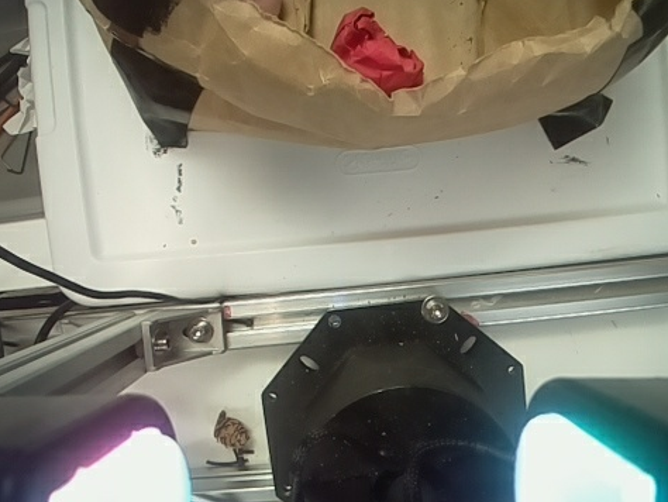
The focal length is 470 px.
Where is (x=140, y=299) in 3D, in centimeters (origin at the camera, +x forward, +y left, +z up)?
(30.0, 12.6, -3.2)

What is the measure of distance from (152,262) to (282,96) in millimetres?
174

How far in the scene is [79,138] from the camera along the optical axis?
29.5cm

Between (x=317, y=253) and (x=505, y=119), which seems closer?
(x=505, y=119)

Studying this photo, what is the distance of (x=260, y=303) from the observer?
297mm

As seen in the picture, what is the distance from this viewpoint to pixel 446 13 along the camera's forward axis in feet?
0.912

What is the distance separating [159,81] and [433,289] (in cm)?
19.3

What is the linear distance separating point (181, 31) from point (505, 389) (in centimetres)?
23.9

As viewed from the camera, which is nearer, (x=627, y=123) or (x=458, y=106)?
(x=458, y=106)

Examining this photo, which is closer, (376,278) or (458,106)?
(458,106)

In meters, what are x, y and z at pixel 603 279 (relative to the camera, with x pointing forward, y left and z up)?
(0.290, -0.172, -0.018)

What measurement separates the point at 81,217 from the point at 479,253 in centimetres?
25.4

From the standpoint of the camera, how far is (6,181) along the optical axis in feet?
1.161

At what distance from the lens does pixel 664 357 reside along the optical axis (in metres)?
0.299

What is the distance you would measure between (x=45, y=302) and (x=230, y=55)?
244 mm

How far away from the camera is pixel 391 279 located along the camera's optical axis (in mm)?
294

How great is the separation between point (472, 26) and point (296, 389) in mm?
241

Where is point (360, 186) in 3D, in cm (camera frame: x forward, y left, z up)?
(29.0, -1.6, 4.0)

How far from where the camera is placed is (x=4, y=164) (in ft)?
1.164

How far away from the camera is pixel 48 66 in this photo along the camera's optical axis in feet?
0.961

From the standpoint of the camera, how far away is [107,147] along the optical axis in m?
0.294
